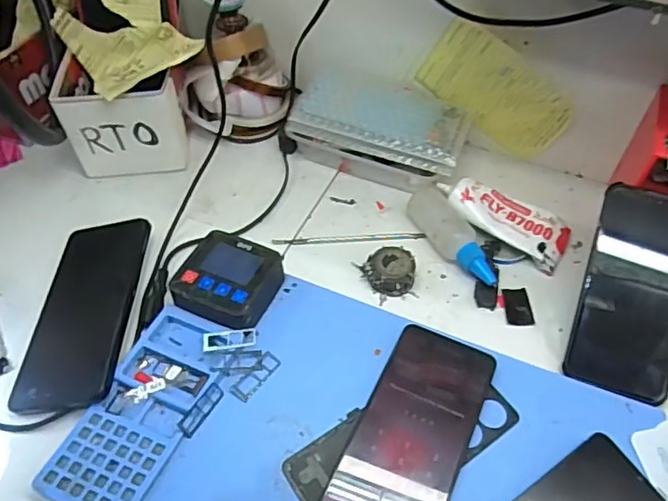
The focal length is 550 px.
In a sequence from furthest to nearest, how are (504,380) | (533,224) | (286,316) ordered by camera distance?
(533,224) → (286,316) → (504,380)

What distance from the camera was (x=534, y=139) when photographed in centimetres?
56.0

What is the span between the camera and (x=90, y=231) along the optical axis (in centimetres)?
50.7

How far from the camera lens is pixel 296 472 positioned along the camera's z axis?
1.218 feet

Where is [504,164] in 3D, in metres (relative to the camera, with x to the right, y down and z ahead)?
(0.188, -0.094, 0.592)

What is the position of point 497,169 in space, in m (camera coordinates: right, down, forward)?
(0.177, -0.088, 0.584)

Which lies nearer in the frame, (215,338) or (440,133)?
(215,338)

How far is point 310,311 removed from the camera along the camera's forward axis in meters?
0.46

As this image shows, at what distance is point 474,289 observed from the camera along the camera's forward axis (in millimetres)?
472

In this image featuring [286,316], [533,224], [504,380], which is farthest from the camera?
[533,224]

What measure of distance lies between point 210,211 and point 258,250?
10.3 cm

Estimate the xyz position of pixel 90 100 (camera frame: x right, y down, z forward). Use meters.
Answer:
(-0.215, -0.132, 0.502)

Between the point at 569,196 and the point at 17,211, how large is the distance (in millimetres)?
542

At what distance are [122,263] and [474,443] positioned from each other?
31.2 cm

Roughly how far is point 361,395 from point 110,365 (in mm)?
182

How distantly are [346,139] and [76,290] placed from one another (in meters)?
0.27

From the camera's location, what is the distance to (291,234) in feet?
1.69

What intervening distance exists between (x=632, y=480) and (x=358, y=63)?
45.0 cm

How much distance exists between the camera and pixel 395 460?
0.37 m

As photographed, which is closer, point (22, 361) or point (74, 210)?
point (22, 361)

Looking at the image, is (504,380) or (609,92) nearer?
(504,380)

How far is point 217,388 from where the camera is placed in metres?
0.41

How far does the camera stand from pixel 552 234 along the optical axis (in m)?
0.49
